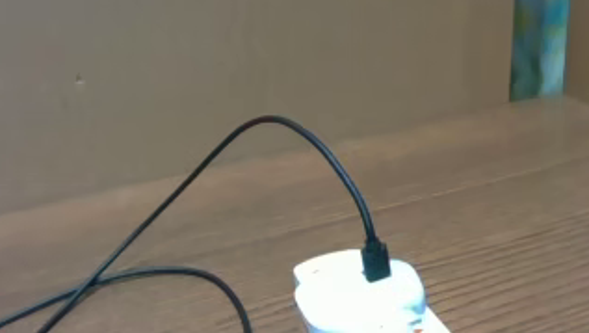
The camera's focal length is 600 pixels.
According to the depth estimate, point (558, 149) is 580 millimeters from the camera.
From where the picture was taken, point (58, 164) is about 602 millimeters away.
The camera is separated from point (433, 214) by 497 millimeters.
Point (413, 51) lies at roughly 654 millimeters from the camera.
